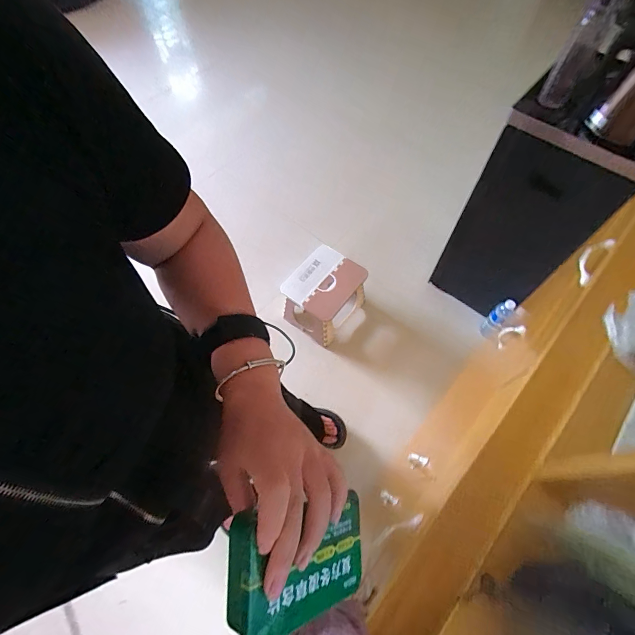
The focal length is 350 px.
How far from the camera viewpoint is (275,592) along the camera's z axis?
0.21m

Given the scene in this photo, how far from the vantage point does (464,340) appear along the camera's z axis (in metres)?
1.52

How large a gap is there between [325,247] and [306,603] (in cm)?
128.2

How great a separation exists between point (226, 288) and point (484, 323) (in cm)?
136.7

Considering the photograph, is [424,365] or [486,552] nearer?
[486,552]

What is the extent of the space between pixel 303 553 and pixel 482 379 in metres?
1.40

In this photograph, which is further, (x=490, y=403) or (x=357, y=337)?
(x=357, y=337)

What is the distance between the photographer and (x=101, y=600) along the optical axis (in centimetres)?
107.4

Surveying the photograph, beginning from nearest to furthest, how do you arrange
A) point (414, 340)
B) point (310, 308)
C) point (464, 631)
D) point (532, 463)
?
point (464, 631), point (532, 463), point (310, 308), point (414, 340)

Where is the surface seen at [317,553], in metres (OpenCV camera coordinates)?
(0.000, 0.166, 0.247)

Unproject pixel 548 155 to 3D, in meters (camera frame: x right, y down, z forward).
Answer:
(0.591, -0.415, 0.905)

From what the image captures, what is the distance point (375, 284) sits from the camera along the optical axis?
1761 mm

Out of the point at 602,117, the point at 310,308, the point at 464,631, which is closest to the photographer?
the point at 464,631

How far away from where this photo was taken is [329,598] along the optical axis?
0.814ft

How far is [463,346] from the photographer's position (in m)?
1.52

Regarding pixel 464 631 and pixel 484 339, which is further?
pixel 484 339

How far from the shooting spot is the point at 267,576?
0.694ft

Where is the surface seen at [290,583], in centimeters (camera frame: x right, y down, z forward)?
(-1.8, 17.2, 22.8)

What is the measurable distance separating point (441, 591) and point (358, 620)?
0.08 m

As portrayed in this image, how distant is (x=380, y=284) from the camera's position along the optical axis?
175.4 centimetres

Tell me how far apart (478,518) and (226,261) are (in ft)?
1.21

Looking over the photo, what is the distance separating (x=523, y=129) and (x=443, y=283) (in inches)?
29.85

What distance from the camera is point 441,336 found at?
1.58 metres
